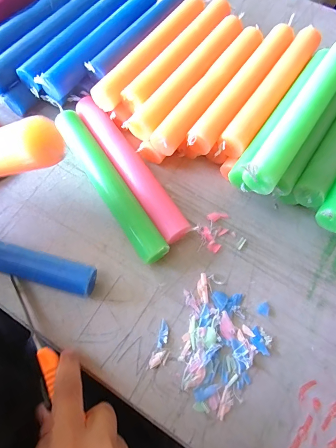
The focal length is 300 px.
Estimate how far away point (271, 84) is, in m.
0.326
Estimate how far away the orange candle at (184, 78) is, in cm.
34.3
